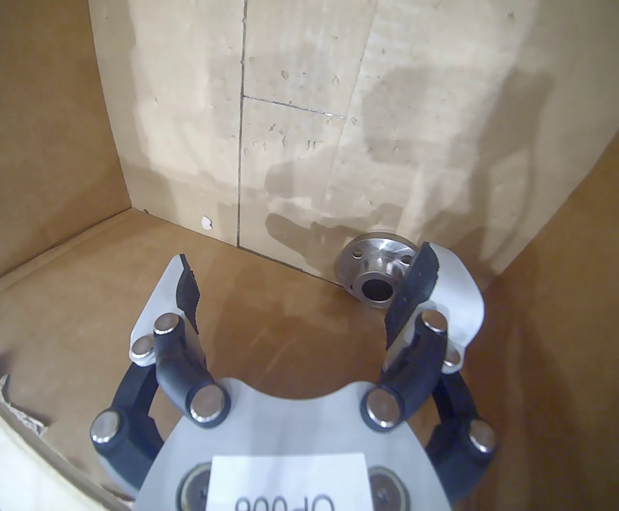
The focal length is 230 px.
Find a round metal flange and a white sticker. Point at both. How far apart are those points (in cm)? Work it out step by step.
Round metal flange: at (375, 276), depth ≈ 15.4 cm
White sticker: at (290, 479), depth ≈ 4.7 cm
Gap in the image plane ≈ 6.1 cm
Depth gap = 15.4 - 4.7 = 10.7 cm
Total distance = sqrt(gap in the image plane^2 + depth gap^2) = sqrt(6.1^2 + 10.7^2) = 12.3 cm
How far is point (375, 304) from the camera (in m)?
0.171
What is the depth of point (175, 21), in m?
0.125
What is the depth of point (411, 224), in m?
0.143
